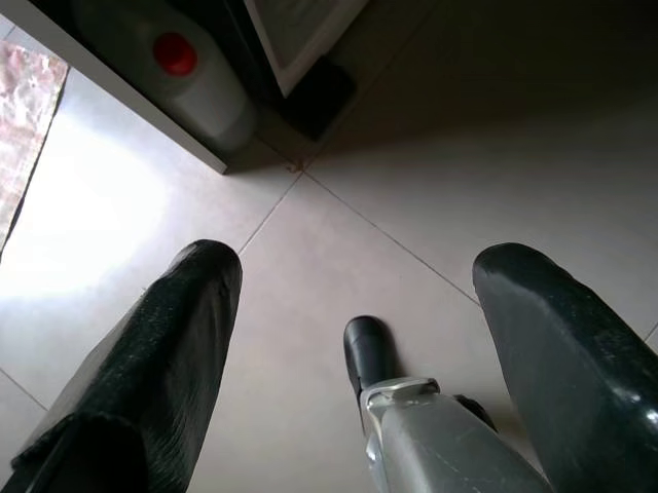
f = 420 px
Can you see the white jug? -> yes
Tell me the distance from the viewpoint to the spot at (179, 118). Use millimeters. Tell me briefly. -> Maybe 529 mm.
